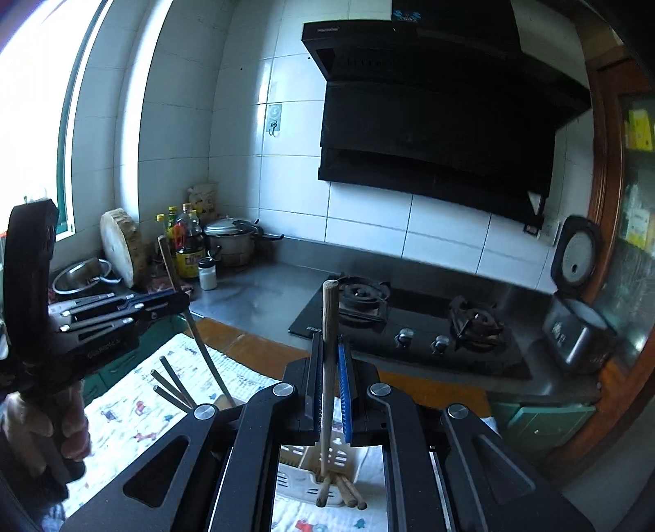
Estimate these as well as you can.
point (236,206) depth estimate: 44.6 in
farther from camera (point (410,300) vs point (441,361)): point (410,300)
point (176,187)-point (150,98) closer to camera: point (150,98)
range to point (271,203): 42.3 in
direct distance point (410,300)–point (271,203): 28.3 in
viewer distance to point (306,220): 41.7 in
